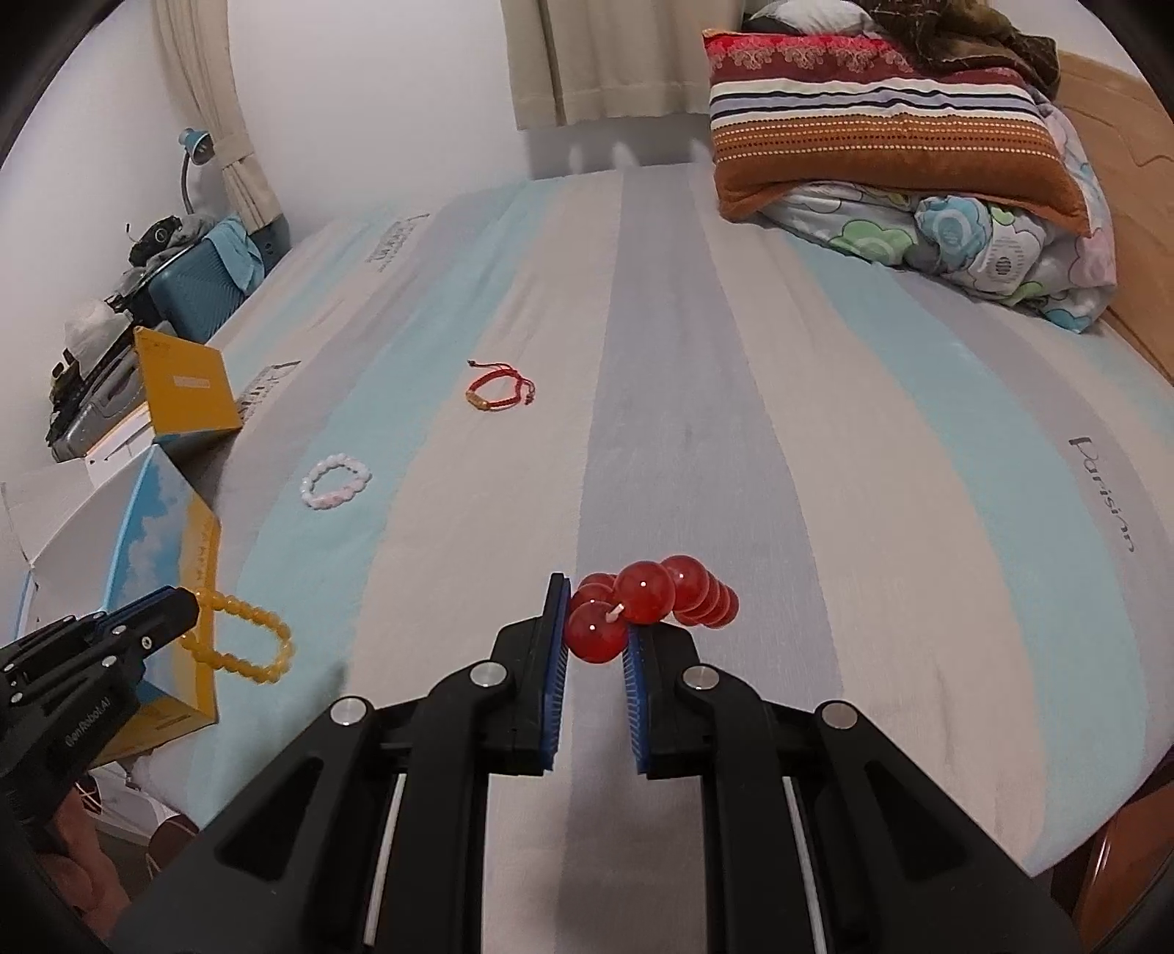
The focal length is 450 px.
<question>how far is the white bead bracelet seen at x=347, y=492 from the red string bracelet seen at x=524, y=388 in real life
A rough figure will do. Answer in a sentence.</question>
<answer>The distance of the red string bracelet seen at x=524, y=388 from the white bead bracelet seen at x=347, y=492 is about 188mm.</answer>
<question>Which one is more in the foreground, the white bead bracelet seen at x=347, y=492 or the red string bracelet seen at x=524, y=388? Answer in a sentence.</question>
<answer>Between the white bead bracelet seen at x=347, y=492 and the red string bracelet seen at x=524, y=388, the one that comes first in depth is the white bead bracelet.</answer>
